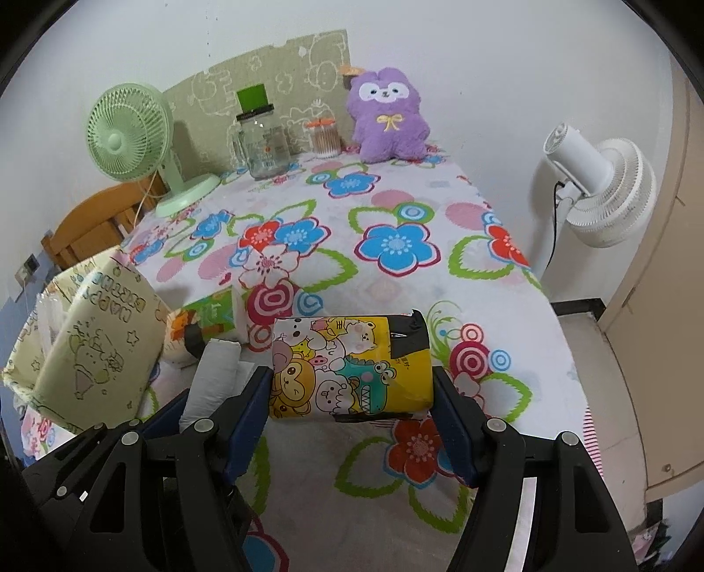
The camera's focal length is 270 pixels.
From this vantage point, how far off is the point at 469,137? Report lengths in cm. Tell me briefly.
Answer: The point at 469,137 is at a depth of 50.2 cm.
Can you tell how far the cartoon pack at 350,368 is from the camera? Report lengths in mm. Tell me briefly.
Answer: Measured from the camera, the cartoon pack at 350,368 is 111 mm away.
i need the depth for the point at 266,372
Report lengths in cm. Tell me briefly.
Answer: The point at 266,372 is at a depth of 10.9 cm.
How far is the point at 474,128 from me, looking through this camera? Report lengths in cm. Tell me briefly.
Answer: The depth of the point at 474,128 is 48.4 cm.
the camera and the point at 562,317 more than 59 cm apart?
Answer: Yes.
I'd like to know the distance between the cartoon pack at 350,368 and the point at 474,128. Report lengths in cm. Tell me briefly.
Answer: The distance of the cartoon pack at 350,368 from the point at 474,128 is about 63.6 cm.
